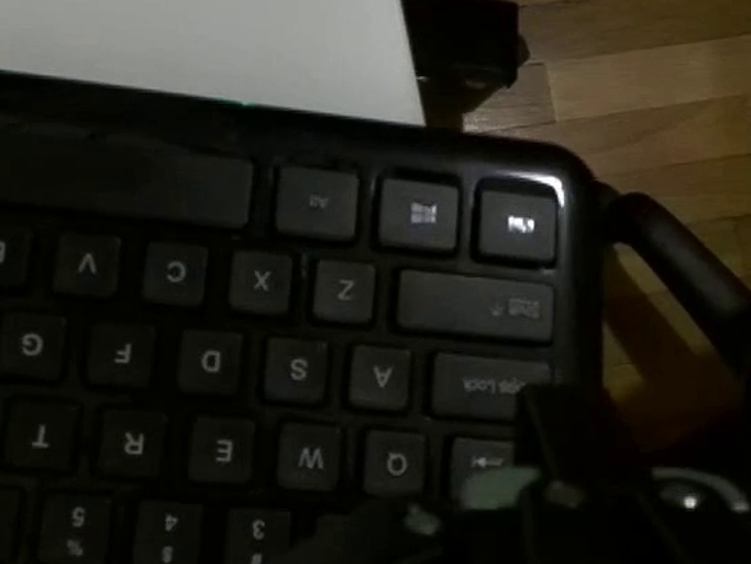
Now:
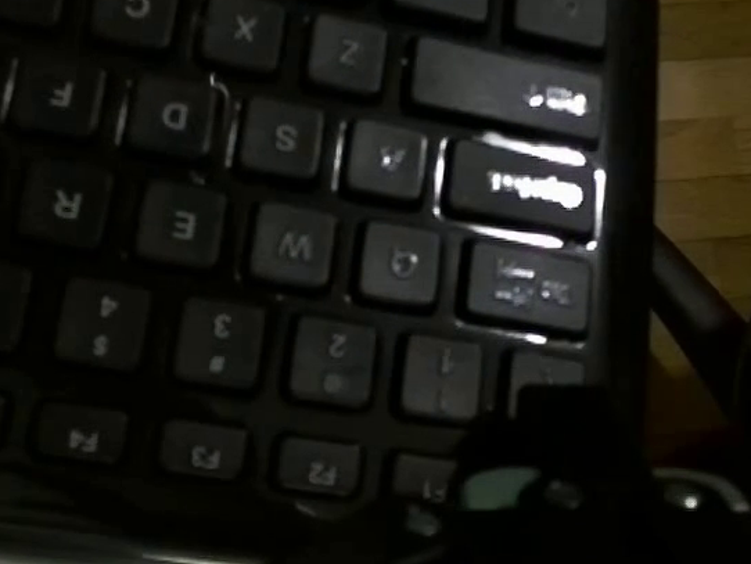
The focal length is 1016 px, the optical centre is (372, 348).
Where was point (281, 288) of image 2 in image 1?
[302, 494]
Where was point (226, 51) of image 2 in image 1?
[248, 301]
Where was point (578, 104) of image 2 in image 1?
[534, 309]
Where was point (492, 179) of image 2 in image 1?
[465, 384]
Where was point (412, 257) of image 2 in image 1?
[403, 457]
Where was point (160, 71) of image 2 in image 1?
[196, 325]
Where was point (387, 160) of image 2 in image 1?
[379, 376]
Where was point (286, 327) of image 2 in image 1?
[307, 522]
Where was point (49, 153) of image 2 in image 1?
[116, 400]
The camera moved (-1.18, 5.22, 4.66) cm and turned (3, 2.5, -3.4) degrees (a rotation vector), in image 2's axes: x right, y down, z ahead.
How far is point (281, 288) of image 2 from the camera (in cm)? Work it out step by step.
Same point in image 1: (302, 494)
Lens distortion: small
With the camera's turn undone = (302, 494) rotated by (-3, -2.5, 3.4) degrees = (246, 544)
Disparity in y = 544 - 288 = 256 px
Pixels from centre = 544 - 348 = 196 px
Depth = (focal length * move down - pixels from centre * move ahead) / disparity = (1016 * 5.22 - 196 * 4.66) / 256 = (5303.52 - 913.36) / 256 = 4390.16 / 256 = 17.1 cm
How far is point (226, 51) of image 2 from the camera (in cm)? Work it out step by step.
Same point in image 1: (248, 301)
Lens distortion: small
With the camera's turn undone = (248, 301) rotated by (-3, -2.5, 3.4) degrees = (204, 345)
Disparity in y = 345 - 51 = 294 px
Pixels from centre = 345 - 348 = -3 px
Depth = (focal length * move down - pixels from centre * move ahead) / disparity = (1016 * 5.22 - (-3) * 4.66) / 294 = (5303.52 - (-13.98)) / 294 = 5317.5 / 294 = 18.1 cm
